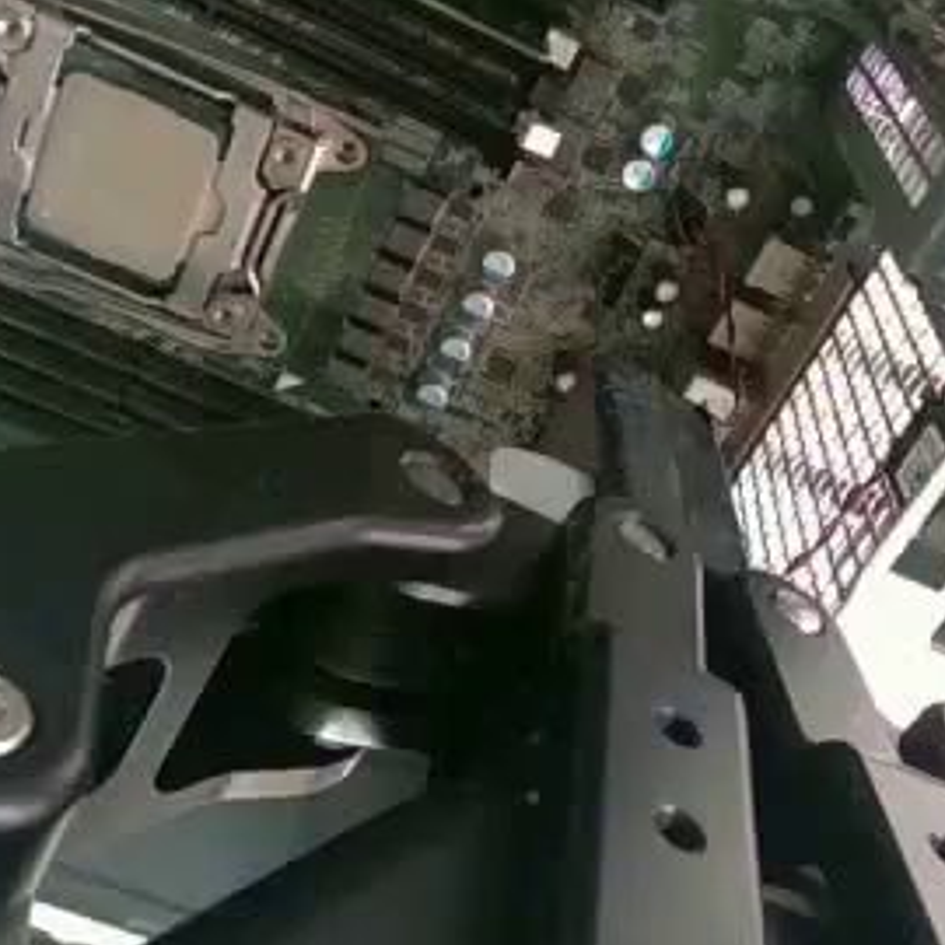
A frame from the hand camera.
To keep the square processor socket in view, which half of the photo should you cover, the left or right?
a: left
b: right
b
From the middle of the image, which direction, left or right, should a sideways sweep go so that it reaches the border having never met the square processor socket?
a: right
b: left
a
